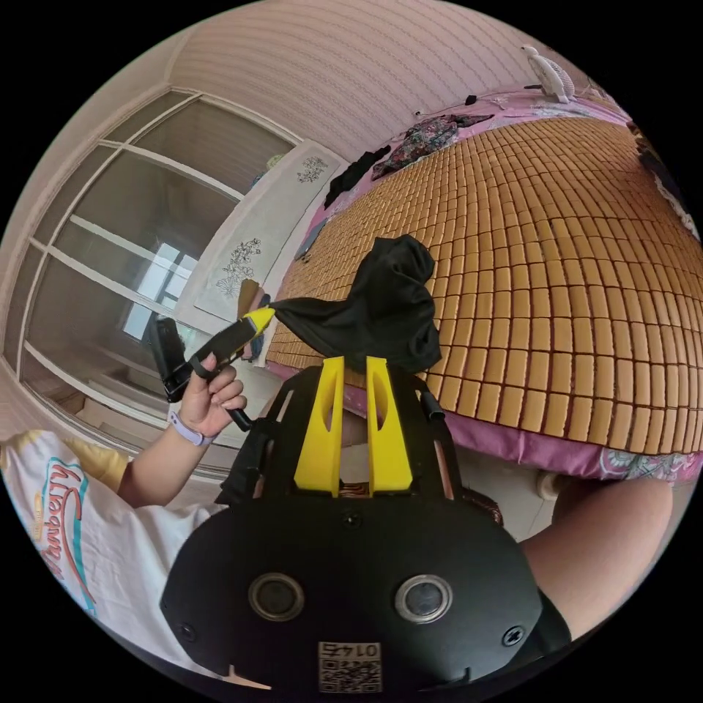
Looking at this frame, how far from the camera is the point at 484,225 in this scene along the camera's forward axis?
23.4 centimetres

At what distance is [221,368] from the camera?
220 millimetres

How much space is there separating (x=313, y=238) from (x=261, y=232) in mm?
364

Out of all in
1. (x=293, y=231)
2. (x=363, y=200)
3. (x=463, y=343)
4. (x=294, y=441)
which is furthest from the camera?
(x=293, y=231)

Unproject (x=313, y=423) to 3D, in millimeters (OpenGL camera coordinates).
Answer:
(-15, -25, -76)

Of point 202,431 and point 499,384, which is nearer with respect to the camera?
point 499,384

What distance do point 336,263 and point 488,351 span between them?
1.733 ft

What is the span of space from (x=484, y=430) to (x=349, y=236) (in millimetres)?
644

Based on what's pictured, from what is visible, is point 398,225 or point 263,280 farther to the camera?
point 263,280

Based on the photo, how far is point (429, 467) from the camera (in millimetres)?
61

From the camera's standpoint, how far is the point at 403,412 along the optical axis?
0.081 metres

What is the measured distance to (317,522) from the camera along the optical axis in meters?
0.043

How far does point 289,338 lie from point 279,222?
93.6 centimetres

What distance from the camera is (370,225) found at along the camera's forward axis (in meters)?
0.518

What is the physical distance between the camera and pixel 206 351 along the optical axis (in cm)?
20.0

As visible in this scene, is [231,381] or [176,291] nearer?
[231,381]

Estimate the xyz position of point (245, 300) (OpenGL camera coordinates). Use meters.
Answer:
(-0.430, 0.237, -0.751)

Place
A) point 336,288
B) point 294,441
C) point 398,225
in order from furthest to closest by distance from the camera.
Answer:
point 336,288
point 398,225
point 294,441

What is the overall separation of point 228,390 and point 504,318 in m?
0.335

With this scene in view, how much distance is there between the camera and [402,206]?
0.435 metres

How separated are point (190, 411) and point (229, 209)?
1417 mm

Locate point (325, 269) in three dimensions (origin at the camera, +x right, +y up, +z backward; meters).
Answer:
(-0.088, 0.297, -0.646)

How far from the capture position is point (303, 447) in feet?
0.223
